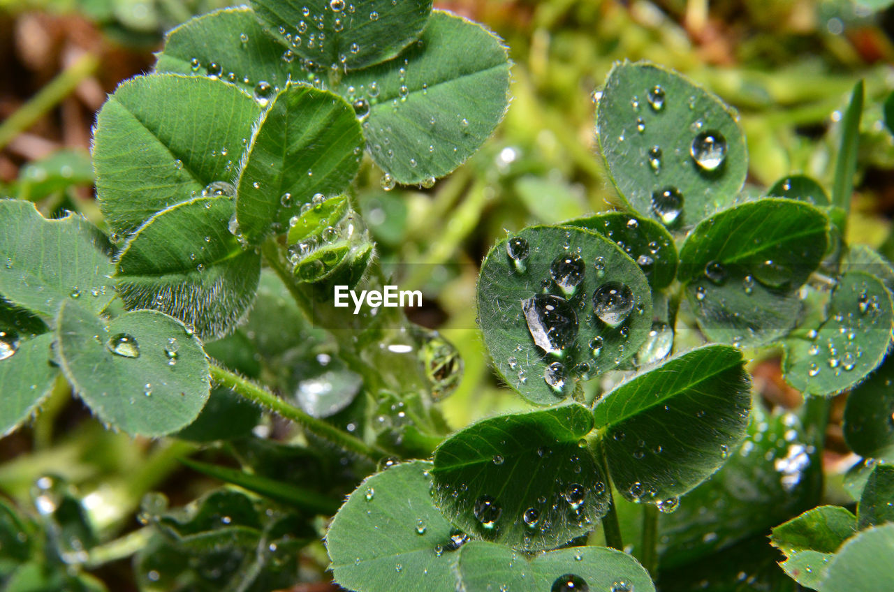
From this vantage point, how far off is the plant stem at pixel (295,414), in centimetres?

6.1 centimeters

How far apart are the plant stem at pixel (295,414) and the overlapping leaf at pixel (570,319) in real space, point to point, in centimetres?

1.9 centimeters

Distance of the overlapping leaf at pixel (570,319) from the lens, in centimetres?

5.4 centimeters

Give an estimate of the distance between the green leaf at pixel (523,479) and the reflective water bead at pixel (551,322). Give it in centimetres.

0.9 centimeters

So how far away from us is the reflective water bead at pixel (551,322) in this picture, in centimetres?

5.4 centimeters

